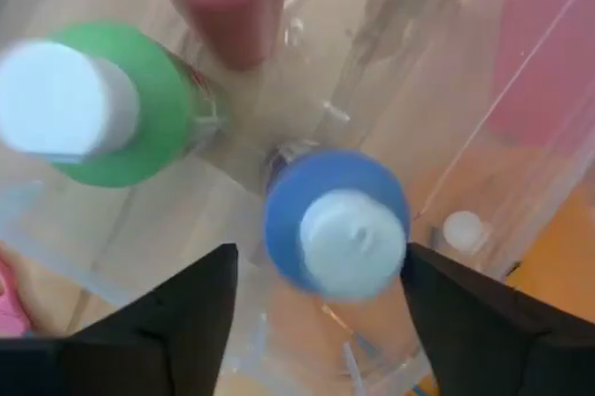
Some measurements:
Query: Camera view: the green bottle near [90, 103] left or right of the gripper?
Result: left
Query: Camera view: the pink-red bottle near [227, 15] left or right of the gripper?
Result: left
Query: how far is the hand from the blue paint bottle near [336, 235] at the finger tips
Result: 0.017 meters
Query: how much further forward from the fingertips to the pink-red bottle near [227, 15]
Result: 0.029 meters
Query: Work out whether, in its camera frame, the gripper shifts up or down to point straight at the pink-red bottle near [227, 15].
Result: up
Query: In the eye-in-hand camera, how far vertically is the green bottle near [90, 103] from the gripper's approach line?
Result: up: 0.046 meters
